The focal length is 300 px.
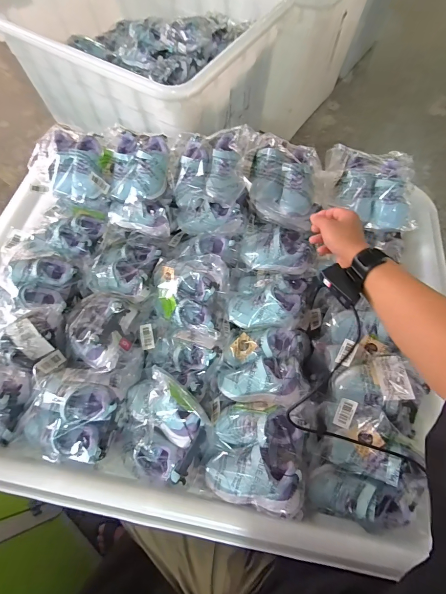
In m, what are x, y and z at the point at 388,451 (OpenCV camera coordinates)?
(0.266, 0.248, 0.480)

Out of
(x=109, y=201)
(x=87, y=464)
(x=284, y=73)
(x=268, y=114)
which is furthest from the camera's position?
(x=268, y=114)

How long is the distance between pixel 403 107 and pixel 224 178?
1593 mm

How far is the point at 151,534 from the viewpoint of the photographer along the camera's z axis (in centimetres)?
51.9

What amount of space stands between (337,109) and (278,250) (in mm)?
1675

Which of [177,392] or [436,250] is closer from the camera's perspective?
[177,392]

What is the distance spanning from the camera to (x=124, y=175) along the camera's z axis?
0.689 meters

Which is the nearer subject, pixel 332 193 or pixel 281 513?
pixel 281 513

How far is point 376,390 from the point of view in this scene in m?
0.527

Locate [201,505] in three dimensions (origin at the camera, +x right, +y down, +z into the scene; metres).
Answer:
(-0.034, 0.334, 0.479)

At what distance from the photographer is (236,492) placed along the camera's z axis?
18.13 inches

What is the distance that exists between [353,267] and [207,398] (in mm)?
357

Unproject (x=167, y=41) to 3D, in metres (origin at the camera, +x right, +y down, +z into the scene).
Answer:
(-0.217, -1.000, 1.172)

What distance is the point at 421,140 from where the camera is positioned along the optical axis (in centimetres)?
159.9

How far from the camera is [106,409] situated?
507 mm

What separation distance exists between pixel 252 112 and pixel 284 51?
11.64 inches

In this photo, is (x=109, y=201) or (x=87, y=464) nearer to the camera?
(x=87, y=464)

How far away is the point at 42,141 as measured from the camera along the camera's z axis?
0.700 m

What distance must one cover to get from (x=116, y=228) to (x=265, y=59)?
0.955m

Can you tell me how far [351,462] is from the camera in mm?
481

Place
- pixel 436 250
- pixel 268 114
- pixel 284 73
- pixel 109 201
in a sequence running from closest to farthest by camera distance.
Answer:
1. pixel 436 250
2. pixel 109 201
3. pixel 284 73
4. pixel 268 114

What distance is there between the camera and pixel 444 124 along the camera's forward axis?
1504 mm

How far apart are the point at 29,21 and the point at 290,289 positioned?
1.563 m
